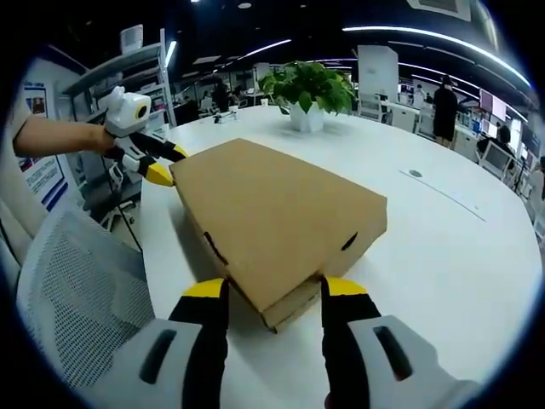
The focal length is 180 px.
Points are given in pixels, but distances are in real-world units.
Q: Distance, pixel column 250, row 125 to pixel column 186, row 122? Tell me briefly.
A: 7 feet or so.
Q: Work out how far pixel column 186, row 122 is from the camera's viewpoint. Tell me briefly.
A: Around 7 feet.
Q: Check whether the distance from the camera to pixel column 158, row 213 exceeds 0.4 feet. True or false?
A: true
Q: Please tell me the depth of pixel column 369, row 68 as seen from the camera. Tell me briefly.
A: 12 feet from the camera.
Q: What is the true 3D distance from pixel column 391, row 250 to pixel column 369, row 68? Tell me briefly.
A: Around 20 feet, point to point.
Q: Could you figure out which of pixel column 395, row 90 and pixel column 391, row 250 is farther away? Tell me briefly.
A: Pixel column 395, row 90, I'd say.
Q: How far into the scene is pixel column 401, row 96, counting from the camera? Answer in a sentence.
A: That's 12 feet.
